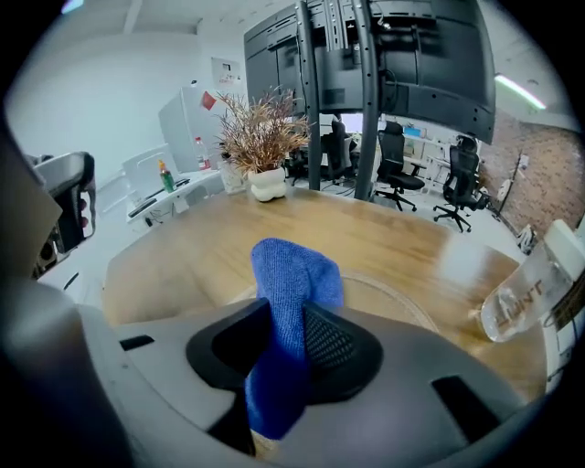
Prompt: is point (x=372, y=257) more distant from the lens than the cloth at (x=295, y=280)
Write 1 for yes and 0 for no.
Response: 1

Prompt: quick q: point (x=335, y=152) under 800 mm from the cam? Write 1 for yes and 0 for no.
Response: 0

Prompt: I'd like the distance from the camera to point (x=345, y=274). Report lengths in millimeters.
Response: Maybe 172 mm.

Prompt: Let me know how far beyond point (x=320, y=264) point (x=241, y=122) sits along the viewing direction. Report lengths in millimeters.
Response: Something like 118 mm.

